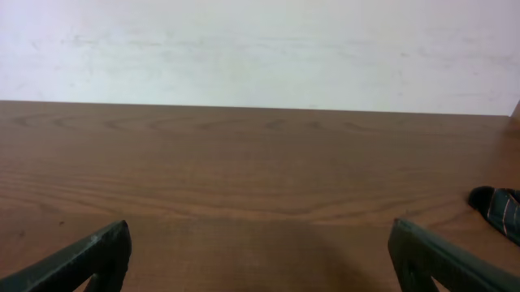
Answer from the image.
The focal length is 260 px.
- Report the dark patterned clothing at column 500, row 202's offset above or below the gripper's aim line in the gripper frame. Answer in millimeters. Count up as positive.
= -121
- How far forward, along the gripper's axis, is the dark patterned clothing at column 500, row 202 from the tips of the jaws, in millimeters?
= 186
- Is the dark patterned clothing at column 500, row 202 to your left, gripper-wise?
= no
